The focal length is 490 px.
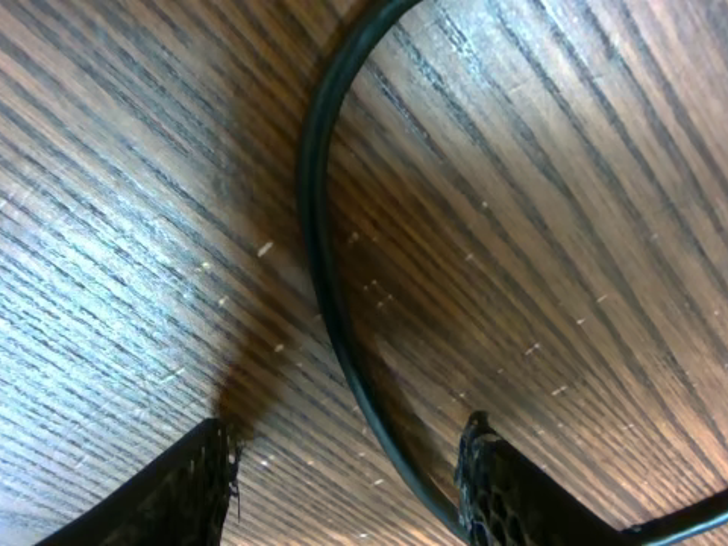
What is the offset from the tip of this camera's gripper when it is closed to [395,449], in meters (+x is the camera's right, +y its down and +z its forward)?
(0.010, 0.002, 0.006)

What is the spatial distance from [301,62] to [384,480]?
0.279 ft

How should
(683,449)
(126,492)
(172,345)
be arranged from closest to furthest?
(126,492), (172,345), (683,449)

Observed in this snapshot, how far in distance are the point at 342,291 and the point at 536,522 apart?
44 millimetres

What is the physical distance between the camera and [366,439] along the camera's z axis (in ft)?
0.332

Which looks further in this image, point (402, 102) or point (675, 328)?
point (675, 328)

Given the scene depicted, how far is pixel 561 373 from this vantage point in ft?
0.321

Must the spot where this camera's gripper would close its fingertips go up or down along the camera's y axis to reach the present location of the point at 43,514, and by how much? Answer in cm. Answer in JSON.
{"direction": "down", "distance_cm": 1.8}

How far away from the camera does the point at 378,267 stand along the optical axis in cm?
8.4

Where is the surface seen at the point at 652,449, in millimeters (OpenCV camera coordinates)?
(64, 39, 110)

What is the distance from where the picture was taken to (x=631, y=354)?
97mm

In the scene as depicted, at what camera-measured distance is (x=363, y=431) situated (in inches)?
3.94

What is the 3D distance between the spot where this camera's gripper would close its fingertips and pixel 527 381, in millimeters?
38

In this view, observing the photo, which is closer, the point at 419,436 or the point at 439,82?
the point at 439,82

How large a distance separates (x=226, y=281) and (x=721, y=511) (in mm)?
129

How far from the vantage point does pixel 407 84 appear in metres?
0.071

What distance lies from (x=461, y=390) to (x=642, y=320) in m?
0.036

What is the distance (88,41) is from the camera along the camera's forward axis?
0.064m

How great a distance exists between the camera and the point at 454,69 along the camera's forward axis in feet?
0.231

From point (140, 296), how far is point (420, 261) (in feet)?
0.156

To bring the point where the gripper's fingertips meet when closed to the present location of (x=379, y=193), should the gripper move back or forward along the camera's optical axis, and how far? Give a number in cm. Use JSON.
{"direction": "back", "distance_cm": 1.7}

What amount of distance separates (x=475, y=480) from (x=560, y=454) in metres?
0.029

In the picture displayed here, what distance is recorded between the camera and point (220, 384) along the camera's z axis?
0.301 feet

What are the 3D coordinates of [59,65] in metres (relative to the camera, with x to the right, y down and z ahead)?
(-0.041, -0.028, 0.065)

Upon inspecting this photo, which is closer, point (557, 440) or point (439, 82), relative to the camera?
point (439, 82)

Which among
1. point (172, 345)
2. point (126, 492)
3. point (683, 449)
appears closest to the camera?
point (126, 492)

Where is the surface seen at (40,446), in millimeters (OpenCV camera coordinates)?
(-64, 34, 95)
